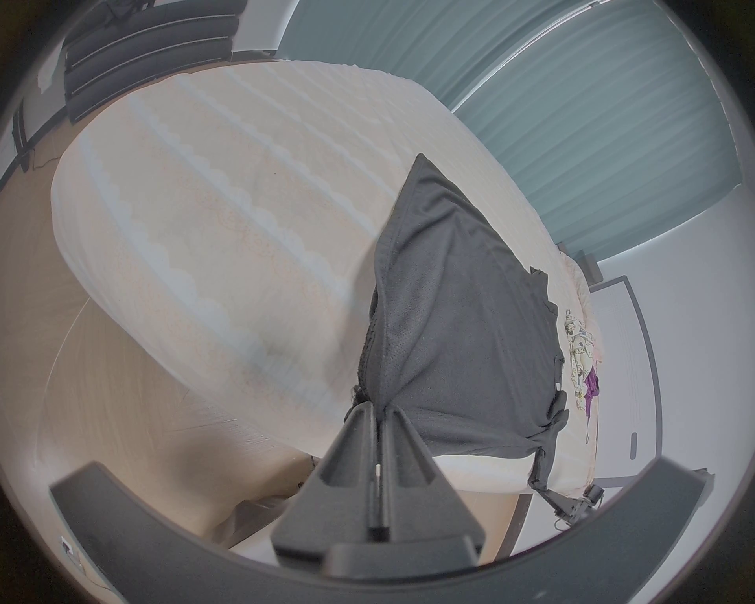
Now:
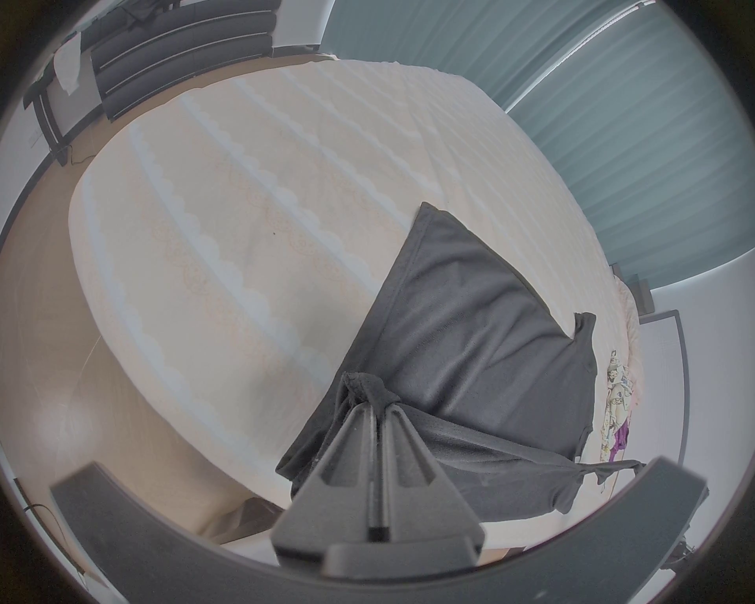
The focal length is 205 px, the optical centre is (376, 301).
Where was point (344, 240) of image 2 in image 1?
[330, 184]
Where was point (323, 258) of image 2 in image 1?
[316, 193]
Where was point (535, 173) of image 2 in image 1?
[478, 161]
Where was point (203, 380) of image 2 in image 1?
[210, 279]
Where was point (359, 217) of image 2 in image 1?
[339, 171]
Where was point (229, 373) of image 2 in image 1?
[238, 271]
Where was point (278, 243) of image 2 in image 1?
[279, 180]
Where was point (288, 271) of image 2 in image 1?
[289, 198]
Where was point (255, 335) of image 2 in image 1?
[264, 241]
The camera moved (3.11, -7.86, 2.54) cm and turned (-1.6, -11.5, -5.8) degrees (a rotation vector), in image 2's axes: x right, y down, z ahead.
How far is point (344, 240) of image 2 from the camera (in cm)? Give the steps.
Same point in image 1: (330, 184)
Lens distortion: too large to triangulate
Depth by eye ~ 16.8 cm
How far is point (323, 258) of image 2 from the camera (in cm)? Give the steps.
Same point in image 1: (316, 193)
Lens distortion: too large to triangulate
Depth by eye ~ 15.7 cm
